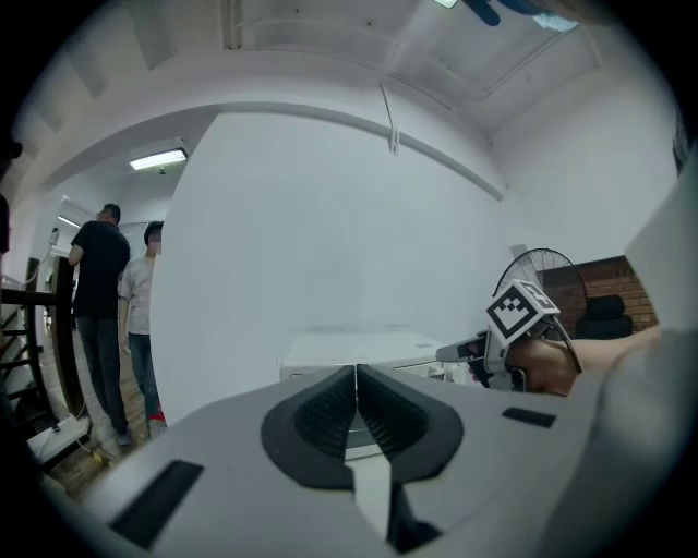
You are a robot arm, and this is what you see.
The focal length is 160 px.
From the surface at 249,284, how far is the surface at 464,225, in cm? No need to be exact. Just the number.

117

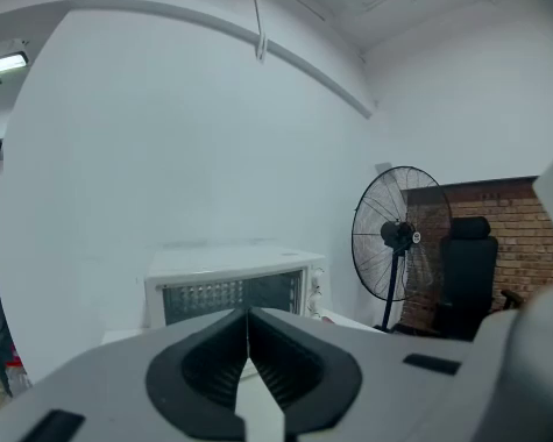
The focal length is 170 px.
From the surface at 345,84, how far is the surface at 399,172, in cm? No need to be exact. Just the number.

86

